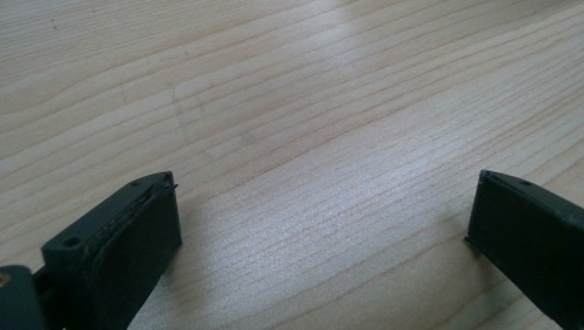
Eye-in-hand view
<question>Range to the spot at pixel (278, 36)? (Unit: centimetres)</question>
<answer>~13.6 cm.</answer>
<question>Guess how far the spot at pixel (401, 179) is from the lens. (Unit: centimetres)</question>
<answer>~10.5 cm.</answer>
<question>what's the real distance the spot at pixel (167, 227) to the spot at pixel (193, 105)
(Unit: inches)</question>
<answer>~2.3 in.</answer>
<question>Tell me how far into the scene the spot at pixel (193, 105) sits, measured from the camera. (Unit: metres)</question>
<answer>~0.119 m.</answer>
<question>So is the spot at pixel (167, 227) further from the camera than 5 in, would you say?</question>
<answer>No.</answer>
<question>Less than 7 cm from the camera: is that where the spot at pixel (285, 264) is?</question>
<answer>No.</answer>
